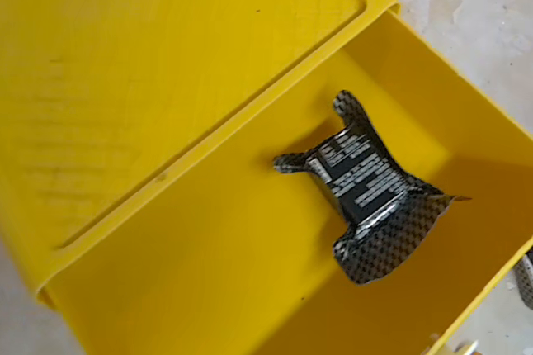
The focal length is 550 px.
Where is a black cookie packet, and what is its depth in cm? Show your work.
Position in the image: (391, 206)
Edges: (312, 149), (414, 249)
Size in the image = sqrt((414 - 312)^2 + (249 - 149)^2) = 143 px
True size ≈ 6.5 cm
Distance = focal length * true size / size in the image = 550 * 6.5 / 143 = 25.0 cm
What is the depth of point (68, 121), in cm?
23.1
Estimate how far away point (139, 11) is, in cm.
25.8
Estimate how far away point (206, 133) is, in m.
0.226
